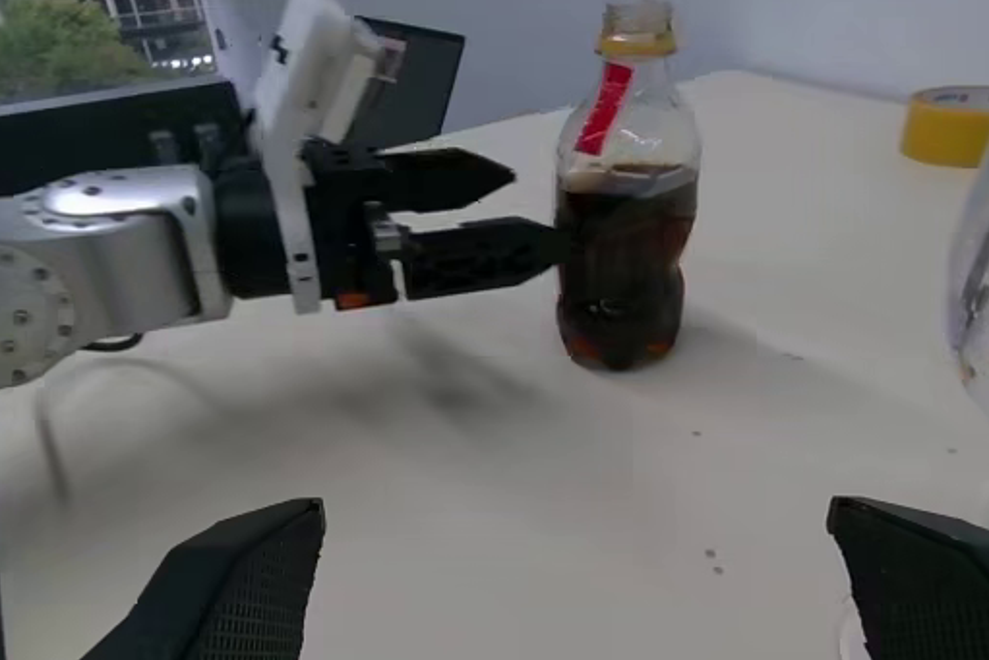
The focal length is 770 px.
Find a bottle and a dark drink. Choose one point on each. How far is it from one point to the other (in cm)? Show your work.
Bottle: pixel (631, 148), depth: about 30.8 cm
Dark drink: pixel (628, 215), depth: about 31.6 cm
Offset in the image plane: about 2.5 cm
Depth offset = 31.6 - 30.8 = 0.8 cm
Distance = sqrt(offset in the image plane^2 + depth offset^2) = sqrt(2.5^2 + 0.8^2) = 2.6 cm
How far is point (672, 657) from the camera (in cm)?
24.1
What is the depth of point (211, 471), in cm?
33.7
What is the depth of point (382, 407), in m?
0.366
